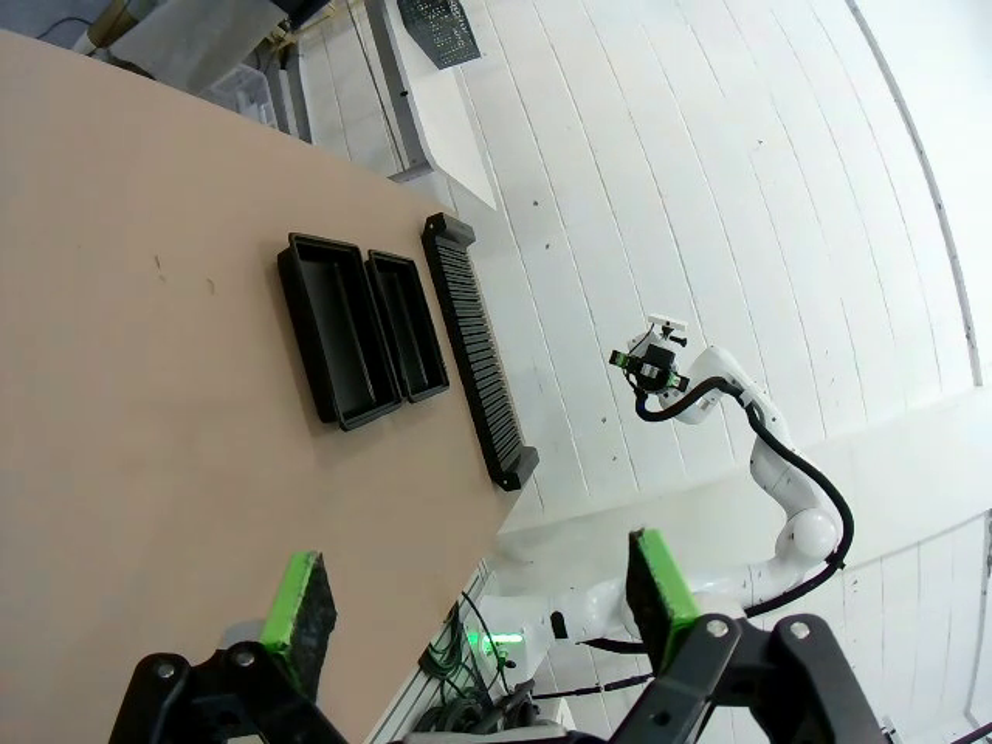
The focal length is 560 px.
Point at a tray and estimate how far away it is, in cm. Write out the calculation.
Location: (326, 282)
Opposite edges: (312, 238), (364, 423)
Apparent size = sqrt((364 - 312)**2 + (423 - 238)**2) = 192 px
Real size ~ 18.6 cm
Distance = focal length * real size / apparent size = 560 * 18.6 / 192 = 54.2 cm
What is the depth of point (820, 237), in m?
1.802
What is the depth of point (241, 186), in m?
0.457
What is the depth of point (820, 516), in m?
0.778
